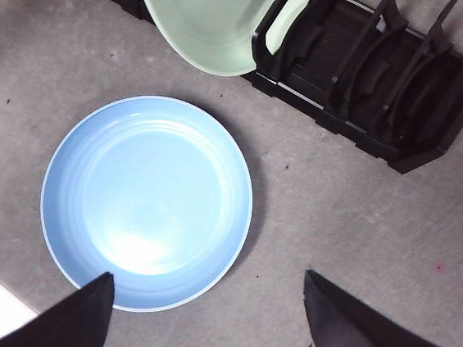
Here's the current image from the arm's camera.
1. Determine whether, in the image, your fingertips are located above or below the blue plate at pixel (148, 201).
The fingertips appear below the blue plate at pixel (148, 201) in the image.
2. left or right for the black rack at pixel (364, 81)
Right, that's it.
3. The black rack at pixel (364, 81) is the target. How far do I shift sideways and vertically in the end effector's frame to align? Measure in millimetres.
The gripper should go 141 millimetres right and 47 millimetres up.
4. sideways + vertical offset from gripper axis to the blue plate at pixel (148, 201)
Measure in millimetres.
It's 58 millimetres left and 65 millimetres down.
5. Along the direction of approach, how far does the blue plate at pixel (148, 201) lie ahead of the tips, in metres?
The blue plate at pixel (148, 201): 0.231 metres.
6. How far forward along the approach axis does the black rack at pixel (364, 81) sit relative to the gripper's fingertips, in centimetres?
Close to 24.4 centimetres.
